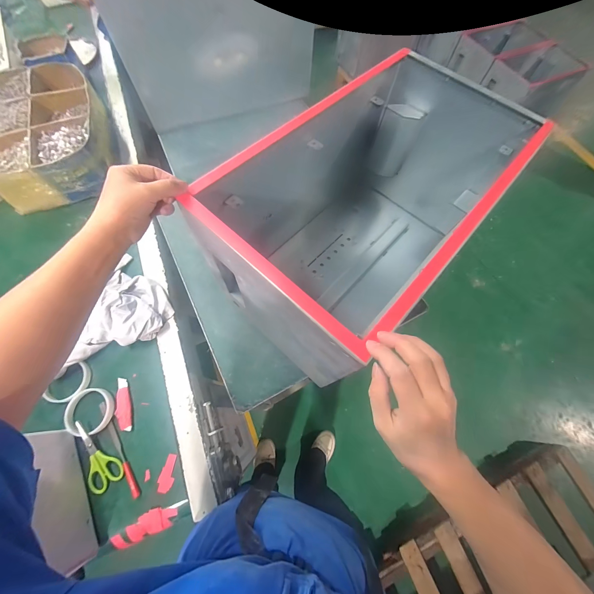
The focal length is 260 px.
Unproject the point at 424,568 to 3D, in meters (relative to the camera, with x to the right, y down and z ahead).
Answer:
(0.452, 0.967, 0.923)

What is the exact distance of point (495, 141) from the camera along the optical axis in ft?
1.635

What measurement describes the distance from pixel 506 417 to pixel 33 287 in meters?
1.717

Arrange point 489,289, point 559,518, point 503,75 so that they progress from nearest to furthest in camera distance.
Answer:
point 559,518 < point 489,289 < point 503,75

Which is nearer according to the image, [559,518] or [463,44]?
[559,518]

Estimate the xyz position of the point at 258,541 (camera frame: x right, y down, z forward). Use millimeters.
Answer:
(-50, 316, 336)

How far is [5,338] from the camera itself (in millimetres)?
219

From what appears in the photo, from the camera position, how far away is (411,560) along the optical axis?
0.936 meters

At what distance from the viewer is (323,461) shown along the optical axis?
107.3 cm

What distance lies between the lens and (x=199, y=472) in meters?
0.468

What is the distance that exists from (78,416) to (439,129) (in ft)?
3.124

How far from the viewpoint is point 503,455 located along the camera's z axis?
1.144 metres

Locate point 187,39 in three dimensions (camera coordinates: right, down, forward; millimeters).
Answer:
(-276, -649, 654)

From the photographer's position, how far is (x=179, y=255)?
0.654 meters

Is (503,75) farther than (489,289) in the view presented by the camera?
Yes

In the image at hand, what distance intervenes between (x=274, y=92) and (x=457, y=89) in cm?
56.8

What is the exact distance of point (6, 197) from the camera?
0.636 metres

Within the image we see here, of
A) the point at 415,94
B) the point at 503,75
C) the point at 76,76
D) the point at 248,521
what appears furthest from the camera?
the point at 503,75

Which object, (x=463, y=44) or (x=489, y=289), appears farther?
(x=463, y=44)

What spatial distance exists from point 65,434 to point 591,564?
1.780 meters

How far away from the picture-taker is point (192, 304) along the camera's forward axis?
0.603 metres

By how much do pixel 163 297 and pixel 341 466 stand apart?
1.046 metres

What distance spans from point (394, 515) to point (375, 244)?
3.518 ft
